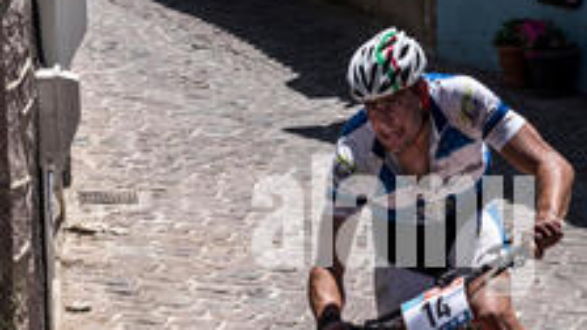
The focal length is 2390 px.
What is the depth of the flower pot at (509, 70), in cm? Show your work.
Edges: (510, 45), (513, 89)
Real size ≈ 33.6 cm
Size in the image = √((513 − 510)² + (89 − 45)²) = 44 px
Distance = focal length × real size ÷ size in the image = 2390 × 33.6 ÷ 44 = 1825.1 cm
